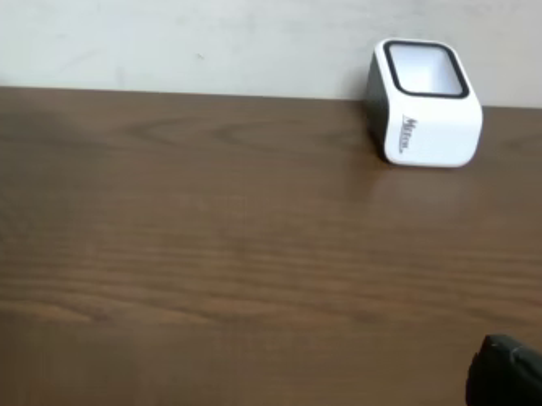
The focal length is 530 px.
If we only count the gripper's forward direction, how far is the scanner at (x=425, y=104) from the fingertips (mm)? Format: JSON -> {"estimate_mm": 380}
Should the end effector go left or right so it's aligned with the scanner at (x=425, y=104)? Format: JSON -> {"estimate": "right"}
